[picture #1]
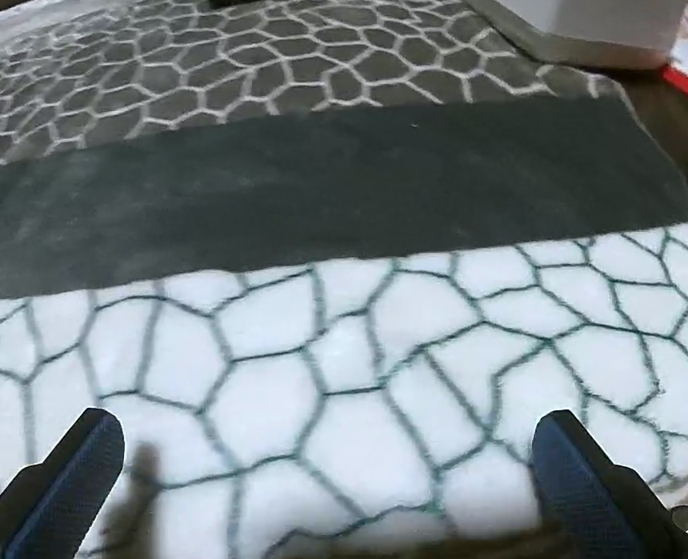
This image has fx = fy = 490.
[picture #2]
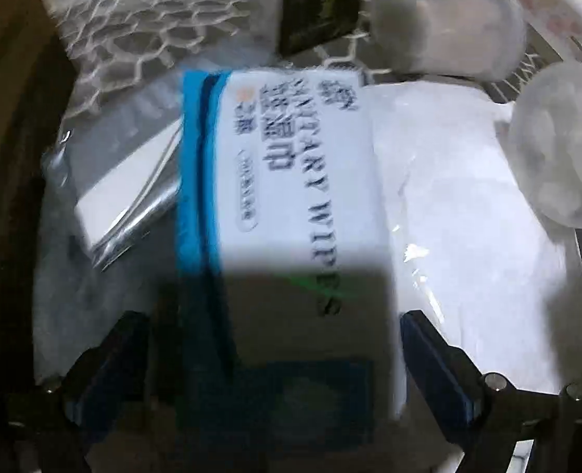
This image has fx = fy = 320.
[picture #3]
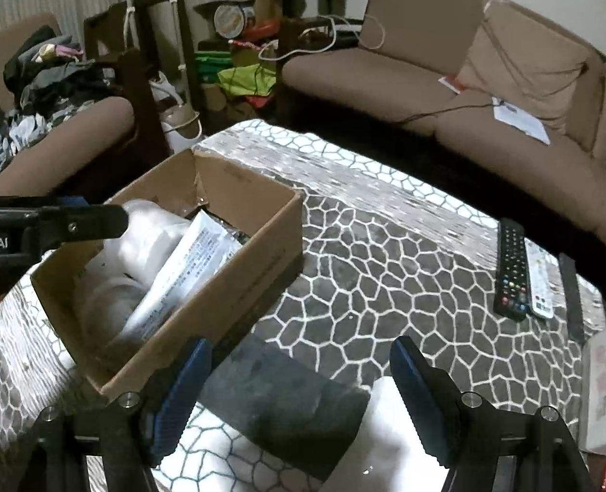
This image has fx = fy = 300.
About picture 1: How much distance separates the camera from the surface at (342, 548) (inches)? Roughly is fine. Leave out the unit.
4
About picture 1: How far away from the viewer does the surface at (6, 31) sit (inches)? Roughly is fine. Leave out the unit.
15
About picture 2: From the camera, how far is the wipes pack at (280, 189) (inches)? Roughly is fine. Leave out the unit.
4
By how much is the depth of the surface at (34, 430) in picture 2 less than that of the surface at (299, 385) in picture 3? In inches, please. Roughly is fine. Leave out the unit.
9
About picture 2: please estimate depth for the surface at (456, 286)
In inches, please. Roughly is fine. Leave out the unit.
5
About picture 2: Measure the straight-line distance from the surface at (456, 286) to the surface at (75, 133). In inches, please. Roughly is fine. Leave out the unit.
7
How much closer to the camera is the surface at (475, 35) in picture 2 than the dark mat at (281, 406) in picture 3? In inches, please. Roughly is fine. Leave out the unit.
4
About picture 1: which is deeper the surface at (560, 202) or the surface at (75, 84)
surface at (75, 84)
